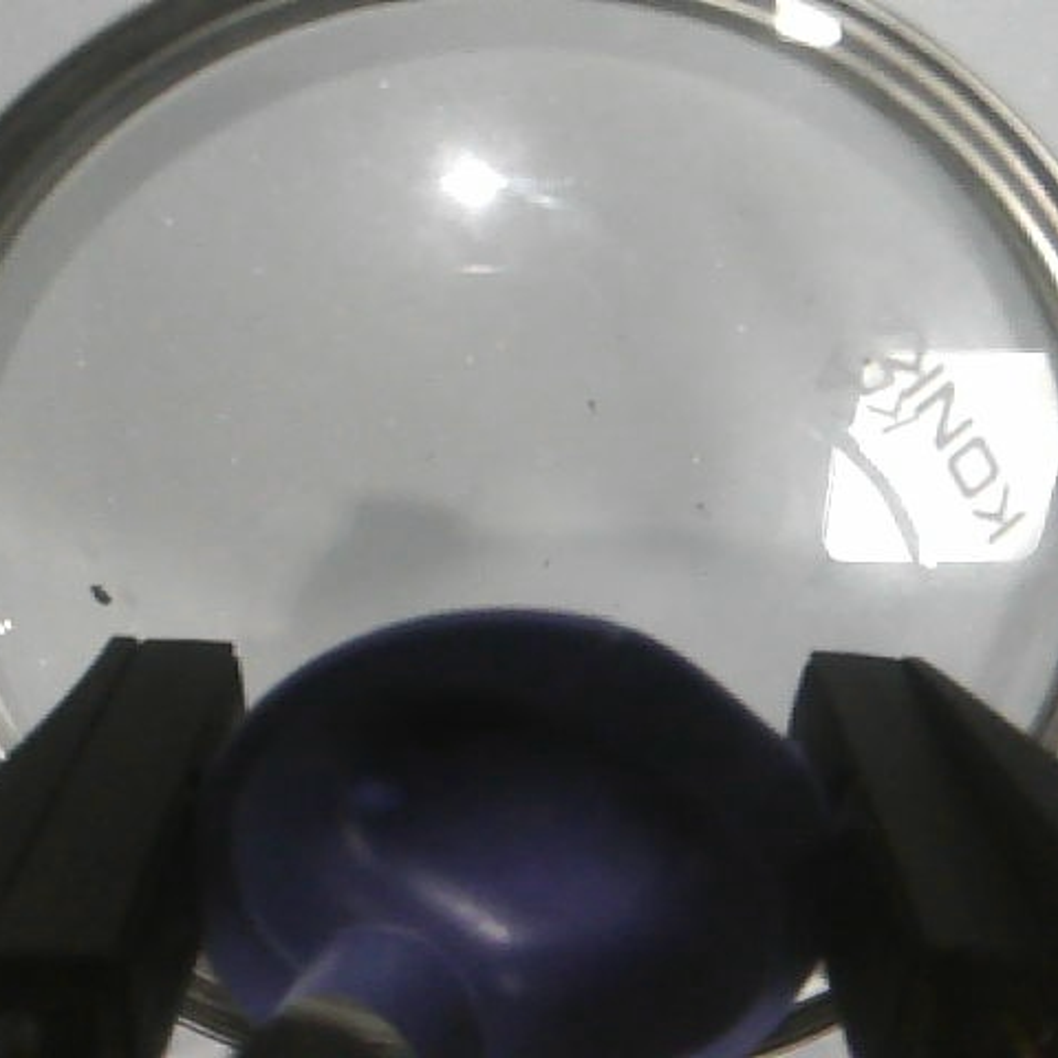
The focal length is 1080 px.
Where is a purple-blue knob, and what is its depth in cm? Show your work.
Position in the image: (514, 840)
Opposite edges: (210, 834), (818, 834)
Size in the image = 818 - 210 = 608 px
Physical size ~ 5.2 cm
Depth = focal length * physical size / size in the image = 1080 * 5.2 / 608 = 9.2 cm
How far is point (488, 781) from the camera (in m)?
0.093
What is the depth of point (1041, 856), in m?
0.078
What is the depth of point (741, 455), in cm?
15.0
